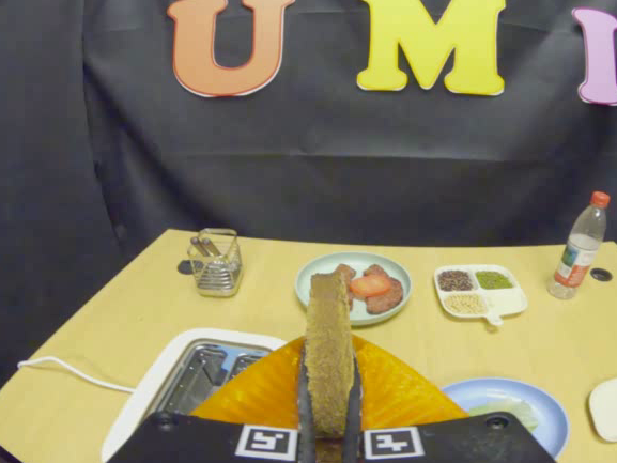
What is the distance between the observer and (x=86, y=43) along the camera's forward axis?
2.165 ft

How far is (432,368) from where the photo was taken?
0.414 m

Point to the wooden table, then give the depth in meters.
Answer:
(611,333), 0.389 meters

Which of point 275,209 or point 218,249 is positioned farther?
point 275,209

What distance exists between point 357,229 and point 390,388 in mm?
769

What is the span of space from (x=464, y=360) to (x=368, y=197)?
0.513 meters

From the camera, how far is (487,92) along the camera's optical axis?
66.9 centimetres

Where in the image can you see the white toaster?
(194, 375)

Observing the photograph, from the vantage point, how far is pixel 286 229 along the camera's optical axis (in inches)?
34.71

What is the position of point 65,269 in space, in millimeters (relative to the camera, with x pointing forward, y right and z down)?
(732, -640, 143)

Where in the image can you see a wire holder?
(215, 261)

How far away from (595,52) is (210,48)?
3.298 feet

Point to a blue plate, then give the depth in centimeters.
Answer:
(536, 407), 29.2 centimeters

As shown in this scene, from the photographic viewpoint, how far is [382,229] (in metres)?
0.854

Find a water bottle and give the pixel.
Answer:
[579,247]

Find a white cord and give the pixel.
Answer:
(71, 369)

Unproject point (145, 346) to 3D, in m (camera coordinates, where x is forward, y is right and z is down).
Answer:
(0.441, -0.241, 0.202)

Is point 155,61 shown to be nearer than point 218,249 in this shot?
No

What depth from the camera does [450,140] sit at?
2.415ft

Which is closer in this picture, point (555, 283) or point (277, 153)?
point (555, 283)

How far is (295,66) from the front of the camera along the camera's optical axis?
70.5 centimetres

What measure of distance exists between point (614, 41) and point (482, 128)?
53.9 centimetres

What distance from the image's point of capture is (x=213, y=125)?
0.780 meters
